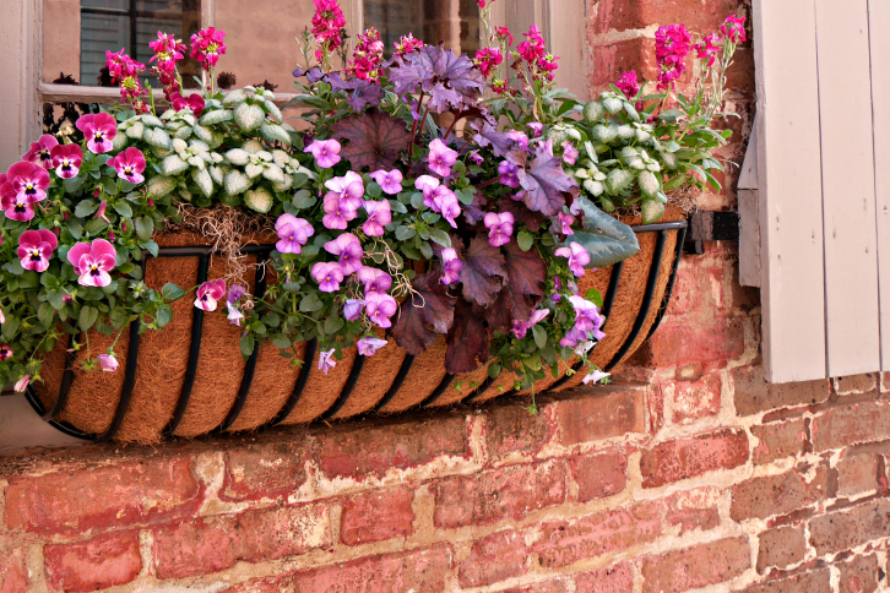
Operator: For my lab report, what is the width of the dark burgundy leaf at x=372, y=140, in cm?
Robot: 7.9
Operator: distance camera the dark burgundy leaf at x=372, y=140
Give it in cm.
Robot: 114.5
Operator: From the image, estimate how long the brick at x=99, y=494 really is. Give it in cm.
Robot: 20.8
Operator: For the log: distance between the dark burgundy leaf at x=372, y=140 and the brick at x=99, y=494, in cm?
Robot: 47.9
